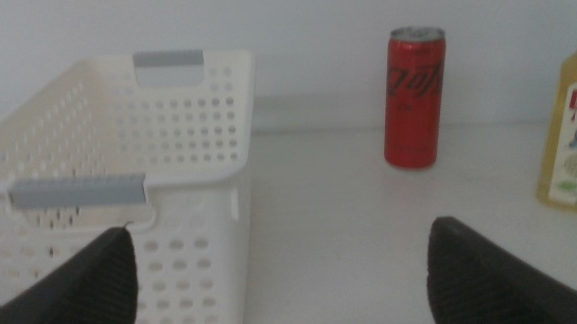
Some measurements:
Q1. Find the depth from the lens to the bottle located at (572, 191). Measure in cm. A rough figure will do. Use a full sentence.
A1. The bottle located at (572, 191) has a depth from the camera of 44 cm.

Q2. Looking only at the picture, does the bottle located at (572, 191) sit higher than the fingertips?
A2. Yes.

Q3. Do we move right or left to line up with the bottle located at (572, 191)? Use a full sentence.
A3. In the photo, the bottle located at (572, 191) is found to the right of the gripper.

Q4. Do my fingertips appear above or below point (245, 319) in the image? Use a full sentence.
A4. The fingertips appear above point (245, 319) in the image.

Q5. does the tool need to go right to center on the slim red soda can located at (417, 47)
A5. yes

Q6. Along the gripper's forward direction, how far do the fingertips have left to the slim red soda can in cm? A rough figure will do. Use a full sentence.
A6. Ignoring sideways offset, the slim red soda can is ahead of the fingertips along the tool axis by 35 cm.

